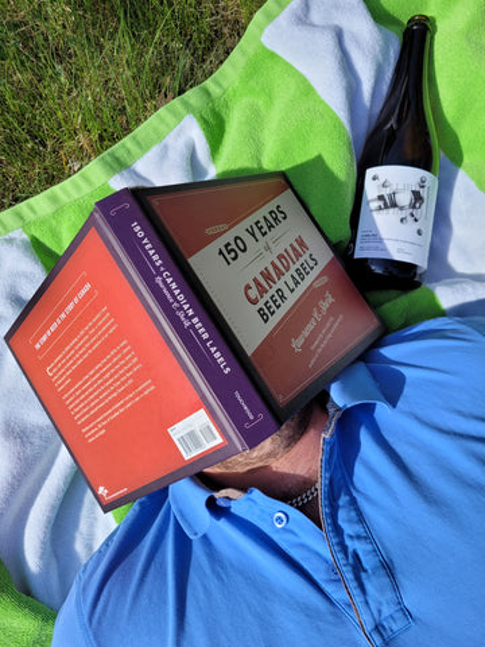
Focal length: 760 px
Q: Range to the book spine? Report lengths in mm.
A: 560mm
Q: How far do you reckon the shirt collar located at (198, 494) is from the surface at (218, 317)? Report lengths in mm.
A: 227mm
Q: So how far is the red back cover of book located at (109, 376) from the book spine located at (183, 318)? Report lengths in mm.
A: 87mm
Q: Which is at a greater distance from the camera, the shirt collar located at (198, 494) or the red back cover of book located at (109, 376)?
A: the shirt collar
